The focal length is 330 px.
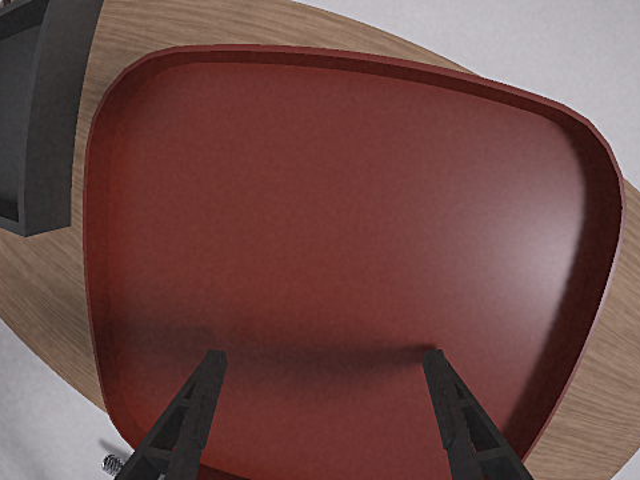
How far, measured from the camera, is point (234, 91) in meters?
0.118

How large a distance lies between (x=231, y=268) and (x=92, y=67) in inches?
5.04

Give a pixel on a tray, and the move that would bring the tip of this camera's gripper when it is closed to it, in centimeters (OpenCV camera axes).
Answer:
(340, 252), offset (0.6, -4.3, -0.2)

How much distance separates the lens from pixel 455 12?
0.103 metres

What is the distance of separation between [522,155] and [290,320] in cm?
11.3

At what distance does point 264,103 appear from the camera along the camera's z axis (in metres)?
0.118

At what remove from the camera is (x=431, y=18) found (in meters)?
0.105

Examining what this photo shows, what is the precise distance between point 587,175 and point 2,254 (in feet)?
1.131

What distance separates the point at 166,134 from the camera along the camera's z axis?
125 millimetres

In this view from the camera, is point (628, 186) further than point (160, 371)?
No

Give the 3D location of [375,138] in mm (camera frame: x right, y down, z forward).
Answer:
(20, -37, 115)

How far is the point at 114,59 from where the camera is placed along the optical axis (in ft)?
0.408

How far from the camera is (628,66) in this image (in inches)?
3.63

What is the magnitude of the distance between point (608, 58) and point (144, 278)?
0.783 feet

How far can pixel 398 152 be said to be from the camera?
115 mm

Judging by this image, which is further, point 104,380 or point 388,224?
point 104,380

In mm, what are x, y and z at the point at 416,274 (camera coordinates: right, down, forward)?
(37, 13, 123)
